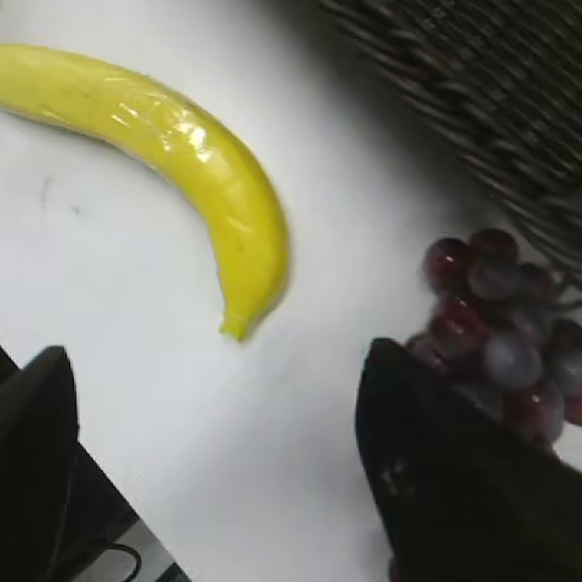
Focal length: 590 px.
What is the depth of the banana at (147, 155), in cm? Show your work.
Physical span ≈ 14.6 cm
Edges: (36, 46), (285, 289)
Span in the image = √((285 - 36)² + (289 - 46)²) = 348 px
Distance from the camera = focal length × physical span / span in the image = 590 × 14.6 / 348 = 24.8 cm
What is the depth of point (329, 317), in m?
0.261
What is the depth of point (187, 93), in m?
0.270
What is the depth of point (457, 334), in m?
0.211
